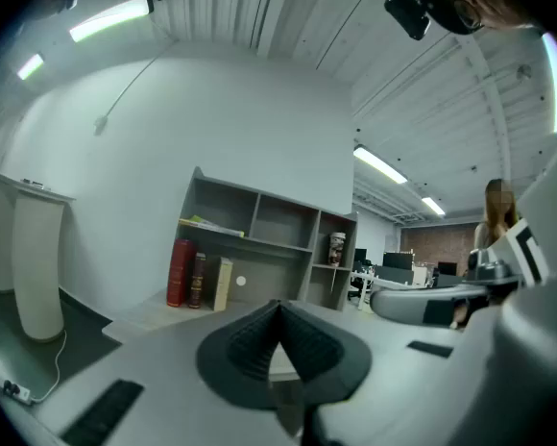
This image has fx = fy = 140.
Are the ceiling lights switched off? No, they are lit.
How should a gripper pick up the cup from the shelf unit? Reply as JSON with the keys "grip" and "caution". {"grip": "Close gently around the sides of the cup and keep it upright", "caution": "Avoid squeezing hard, and lift slowly in case there is liquid inside"}
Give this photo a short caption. Gripper view of a grey shelf in an office
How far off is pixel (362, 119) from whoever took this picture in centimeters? From the viewpoint of this photo, pixel (362, 119) is 160.8 centimeters away.
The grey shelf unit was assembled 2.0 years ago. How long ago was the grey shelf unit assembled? The grey shelf unit was assembled 2.0 years ago.
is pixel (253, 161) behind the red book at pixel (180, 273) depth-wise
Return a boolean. true
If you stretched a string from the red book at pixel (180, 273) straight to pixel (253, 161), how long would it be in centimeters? The distance separating the red book at pixel (180, 273) and pixel (253, 161) is roughly 66.1 centimeters.
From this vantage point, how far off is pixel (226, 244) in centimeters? The estimated depth of pixel (226, 244) from the camera is 68.3 centimeters.
